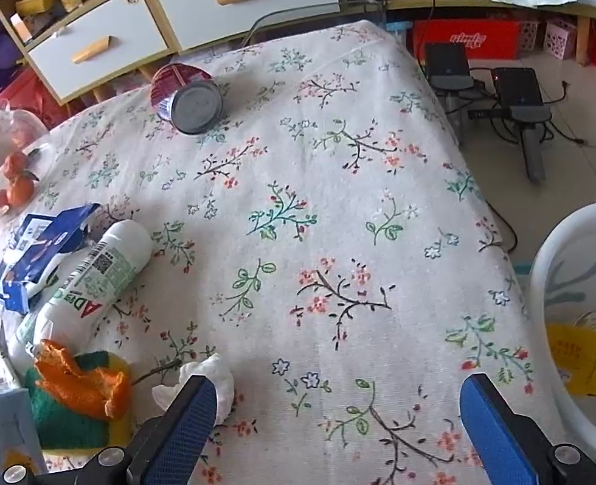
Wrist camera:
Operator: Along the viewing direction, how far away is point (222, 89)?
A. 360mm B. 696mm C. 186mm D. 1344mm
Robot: A
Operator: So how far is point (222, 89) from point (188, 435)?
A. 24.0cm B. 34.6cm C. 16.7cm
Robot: B
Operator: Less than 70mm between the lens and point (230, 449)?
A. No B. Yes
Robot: A
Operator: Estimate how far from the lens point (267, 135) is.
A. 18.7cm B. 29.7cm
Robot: B
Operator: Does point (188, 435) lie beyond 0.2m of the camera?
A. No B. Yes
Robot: A
